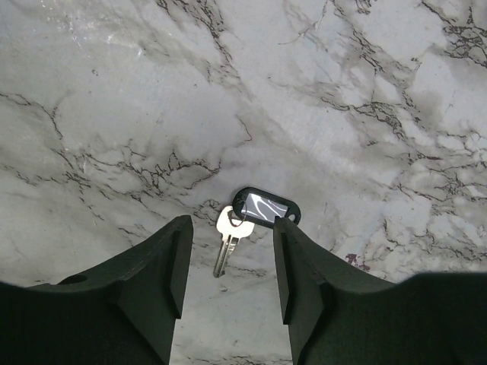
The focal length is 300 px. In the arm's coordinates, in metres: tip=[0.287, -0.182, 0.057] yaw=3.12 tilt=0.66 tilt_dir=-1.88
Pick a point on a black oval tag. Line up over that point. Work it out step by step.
Black oval tag: at (266, 207)
Where the gripper would land: (220, 199)
Offset right in the image ≈ 0.030 m
Offset up in the image ≈ -0.007 m
Image right, in the arm's axes = (cos(yaw), sin(yaw)) = (cos(3.12), sin(3.12)) = (-1.000, 0.022)
Image up, in the arm's axes = (-sin(yaw), cos(yaw)) = (-0.022, -1.000)
Move = offset right × image right + offset up × image up = 0.030 × (-1.000, 0.022) + (-0.007) × (-0.022, -1.000) = (-0.030, 0.008) m
Goal = tip + move = (0.287, -0.182) + (-0.030, 0.008) = (0.257, -0.174) m
Length of the move = √((-0.030)² + 0.008²) = 0.031 m
Lined up before the move (within 0.02 m)? 0.031 ≥ 0.02, so no
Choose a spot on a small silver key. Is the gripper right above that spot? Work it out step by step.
Small silver key: at (226, 245)
Where the gripper would land: (220, 199)
Offset right in the image ≈ 0.003 m
Offset up in the image ≈ -0.032 m
Image right, in the arm's axes = (cos(yaw), sin(yaw)) = (cos(3.12), sin(3.12)) = (-1.000, 0.022)
Image up, in the arm's axes = (-sin(yaw), cos(yaw)) = (-0.022, -1.000)
Move = offset right × image right + offset up × image up = 0.003 × (-1.000, 0.022) + (-0.032) × (-0.022, -1.000) = (-0.002, 0.032) m
Goal = tip + move = (0.287, -0.182) + (-0.002, 0.032) = (0.285, -0.150) m
Length of the move = √((-0.002)² + 0.032²) = 0.032 m
Lined up (within 0.02 m)? 0.032 ≥ 0.02, so no
